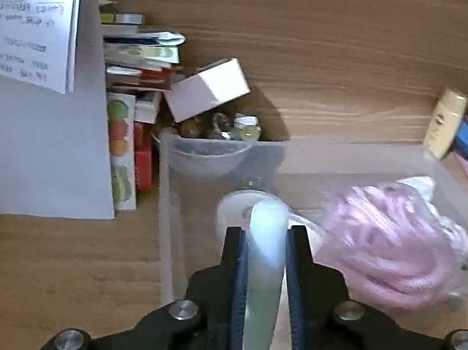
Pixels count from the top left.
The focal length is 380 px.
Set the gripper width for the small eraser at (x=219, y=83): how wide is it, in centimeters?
3.5 centimeters

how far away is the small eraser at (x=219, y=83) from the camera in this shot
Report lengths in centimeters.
32.6 centimeters

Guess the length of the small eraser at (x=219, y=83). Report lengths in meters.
0.072 meters

